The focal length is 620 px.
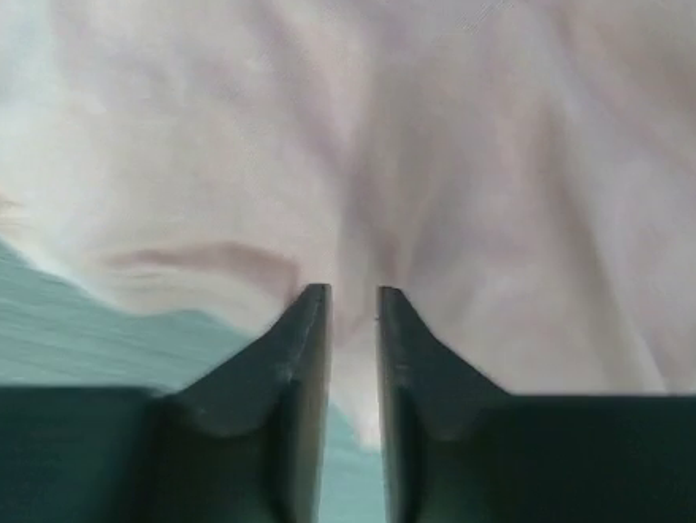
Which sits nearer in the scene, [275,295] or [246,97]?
[246,97]

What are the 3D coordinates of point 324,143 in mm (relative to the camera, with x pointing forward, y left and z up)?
(160, 6, 31)

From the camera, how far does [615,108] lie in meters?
0.151

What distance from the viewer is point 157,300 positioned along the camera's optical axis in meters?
0.206

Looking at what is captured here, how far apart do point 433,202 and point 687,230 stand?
6.1 centimetres

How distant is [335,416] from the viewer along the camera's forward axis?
0.267 meters

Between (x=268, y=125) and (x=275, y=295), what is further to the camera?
(x=275, y=295)

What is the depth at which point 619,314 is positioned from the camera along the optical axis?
0.144m

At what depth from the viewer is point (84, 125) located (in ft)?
0.562

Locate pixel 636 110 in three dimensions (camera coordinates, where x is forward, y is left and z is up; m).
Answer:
(0.151, -0.072, 0.038)

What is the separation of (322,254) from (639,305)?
0.082 metres

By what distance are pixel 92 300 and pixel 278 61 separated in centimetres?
15.9

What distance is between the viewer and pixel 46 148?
179 millimetres

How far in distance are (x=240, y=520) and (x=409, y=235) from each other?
108 millimetres

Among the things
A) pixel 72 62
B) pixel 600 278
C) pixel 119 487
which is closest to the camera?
pixel 119 487

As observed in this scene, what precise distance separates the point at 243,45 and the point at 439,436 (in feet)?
0.448

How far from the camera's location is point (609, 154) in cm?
14.9

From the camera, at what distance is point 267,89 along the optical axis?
0.521ft

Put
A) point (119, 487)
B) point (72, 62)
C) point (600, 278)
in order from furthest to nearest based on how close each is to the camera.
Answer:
point (72, 62) > point (600, 278) > point (119, 487)

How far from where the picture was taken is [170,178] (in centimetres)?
17.1

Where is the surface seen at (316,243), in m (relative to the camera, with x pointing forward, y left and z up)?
(0.173, 0.009, 0.005)

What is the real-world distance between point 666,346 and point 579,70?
71 mm
